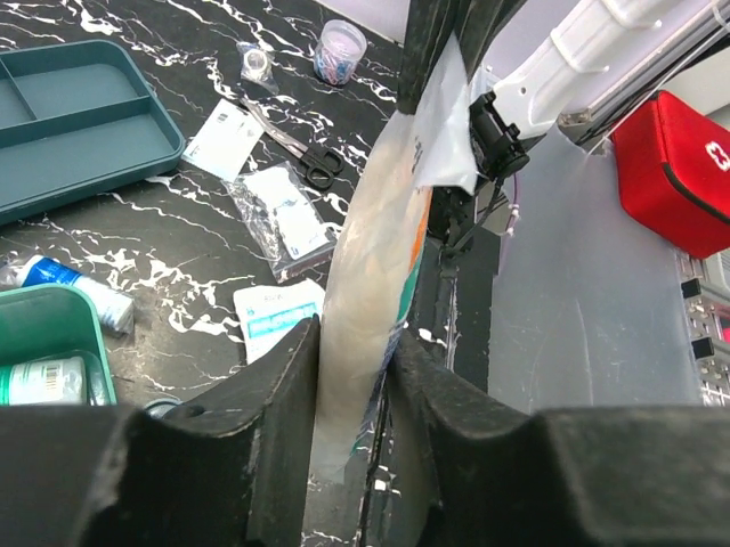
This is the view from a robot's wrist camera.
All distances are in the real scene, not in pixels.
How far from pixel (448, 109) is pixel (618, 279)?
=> 28.0 inches
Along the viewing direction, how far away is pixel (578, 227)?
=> 27.4 inches
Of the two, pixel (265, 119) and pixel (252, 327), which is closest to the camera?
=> Pixel (252, 327)
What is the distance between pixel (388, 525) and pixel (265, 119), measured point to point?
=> 17.8 inches
